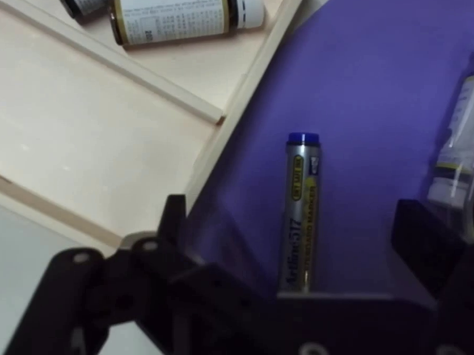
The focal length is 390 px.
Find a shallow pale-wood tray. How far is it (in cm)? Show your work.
Location: (75, 126)
Edges: (96, 18), (96, 241)
Size in the image = 241 - 18 = 223 px
Physical size ≈ 11.9 cm
Distance = focal length * physical size / size in the image = 390 * 11.9 / 223 = 20.8 cm
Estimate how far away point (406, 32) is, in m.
0.230
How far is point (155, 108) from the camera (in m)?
0.215
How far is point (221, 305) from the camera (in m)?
0.084
